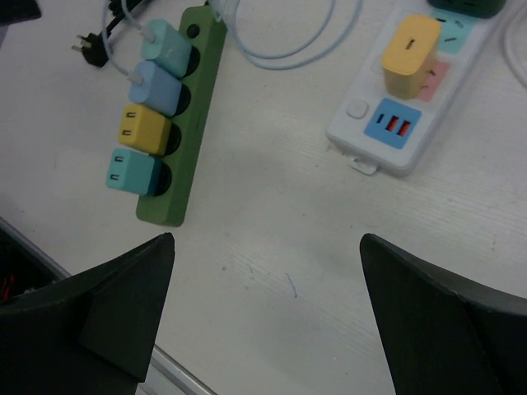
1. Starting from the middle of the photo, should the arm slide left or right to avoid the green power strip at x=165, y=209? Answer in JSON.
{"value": "right"}
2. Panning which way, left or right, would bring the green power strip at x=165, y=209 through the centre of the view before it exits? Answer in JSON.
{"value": "left"}
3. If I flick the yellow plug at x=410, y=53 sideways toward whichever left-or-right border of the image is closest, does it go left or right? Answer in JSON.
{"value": "right"}
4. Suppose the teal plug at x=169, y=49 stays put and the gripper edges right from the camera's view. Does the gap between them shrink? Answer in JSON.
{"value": "no"}
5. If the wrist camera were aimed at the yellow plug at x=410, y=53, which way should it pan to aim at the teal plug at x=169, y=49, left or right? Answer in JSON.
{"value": "left"}
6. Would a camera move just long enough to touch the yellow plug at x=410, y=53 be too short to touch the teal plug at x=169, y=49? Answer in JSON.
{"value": "yes"}
